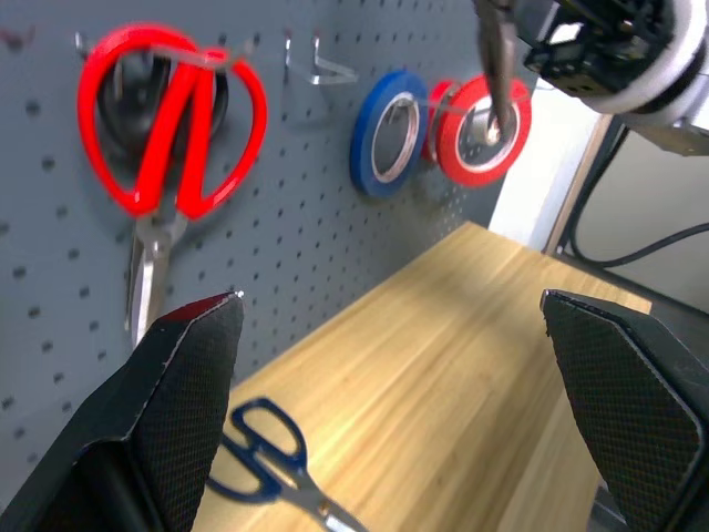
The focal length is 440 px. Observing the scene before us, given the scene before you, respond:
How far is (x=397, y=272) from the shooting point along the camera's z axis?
557mm

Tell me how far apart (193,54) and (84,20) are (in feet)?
0.140

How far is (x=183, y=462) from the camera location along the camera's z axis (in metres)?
0.070

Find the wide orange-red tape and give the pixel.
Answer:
(480, 131)

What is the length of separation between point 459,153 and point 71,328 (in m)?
0.362

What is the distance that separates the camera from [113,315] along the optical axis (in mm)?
249

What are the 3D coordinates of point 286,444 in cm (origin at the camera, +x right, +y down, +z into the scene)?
(-5.3, 14.1, 34.6)

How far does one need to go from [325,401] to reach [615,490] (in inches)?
12.92

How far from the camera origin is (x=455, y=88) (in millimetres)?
424

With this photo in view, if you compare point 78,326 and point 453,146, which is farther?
point 453,146

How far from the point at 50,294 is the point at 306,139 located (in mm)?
184

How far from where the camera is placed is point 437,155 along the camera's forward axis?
0.436 meters

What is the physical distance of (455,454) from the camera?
356 mm

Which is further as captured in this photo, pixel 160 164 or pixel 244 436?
pixel 244 436

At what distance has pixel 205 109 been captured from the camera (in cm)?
19.2

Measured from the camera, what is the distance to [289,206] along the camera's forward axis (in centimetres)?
33.1

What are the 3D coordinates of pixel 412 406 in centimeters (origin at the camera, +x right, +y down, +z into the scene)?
(5.3, 12.4, 39.1)

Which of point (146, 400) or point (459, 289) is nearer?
point (146, 400)
